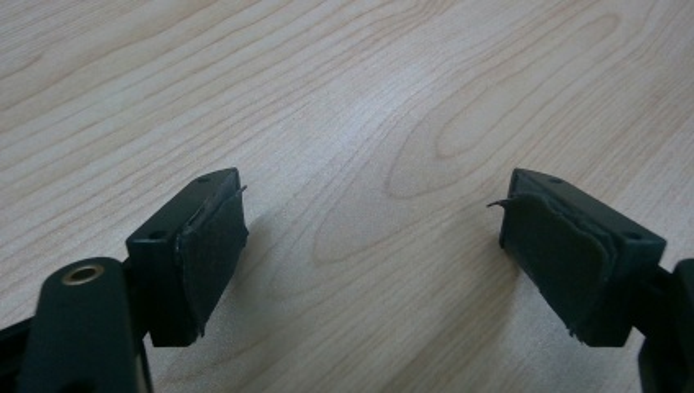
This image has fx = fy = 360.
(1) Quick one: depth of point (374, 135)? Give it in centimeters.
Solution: Estimated at 12 centimeters.
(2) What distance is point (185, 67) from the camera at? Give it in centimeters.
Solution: About 13 centimeters from the camera.
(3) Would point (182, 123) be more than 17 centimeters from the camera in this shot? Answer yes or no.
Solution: No
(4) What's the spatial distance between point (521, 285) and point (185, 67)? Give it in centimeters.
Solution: ~13 centimeters
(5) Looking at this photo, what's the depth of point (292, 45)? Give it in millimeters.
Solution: Looks like 137 millimeters.
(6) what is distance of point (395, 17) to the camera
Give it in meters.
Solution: It's 0.14 meters away.
